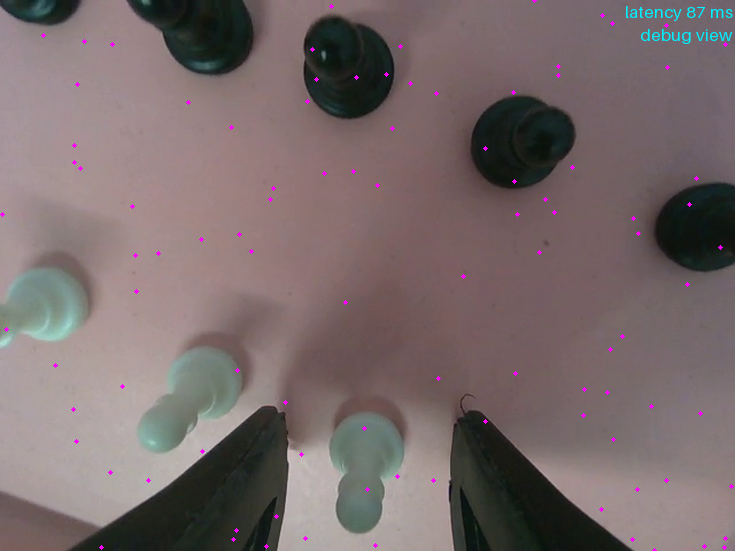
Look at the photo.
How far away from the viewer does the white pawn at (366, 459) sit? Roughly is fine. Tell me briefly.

Approximately 9 centimetres.

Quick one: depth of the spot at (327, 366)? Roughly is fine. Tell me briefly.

Somewhere near 10 centimetres.

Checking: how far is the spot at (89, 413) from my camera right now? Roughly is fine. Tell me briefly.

About 10 centimetres.

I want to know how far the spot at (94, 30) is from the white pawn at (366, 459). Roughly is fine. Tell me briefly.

Somewhere around 10 centimetres.

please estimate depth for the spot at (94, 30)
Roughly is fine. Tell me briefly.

About 8 centimetres from the camera.

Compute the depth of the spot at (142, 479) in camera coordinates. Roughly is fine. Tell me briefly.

Roughly 11 centimetres.

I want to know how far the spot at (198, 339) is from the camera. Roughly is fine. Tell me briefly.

Roughly 10 centimetres from the viewpoint.

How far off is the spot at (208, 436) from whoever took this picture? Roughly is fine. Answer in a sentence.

The camera is 10 centimetres from the spot at (208, 436).

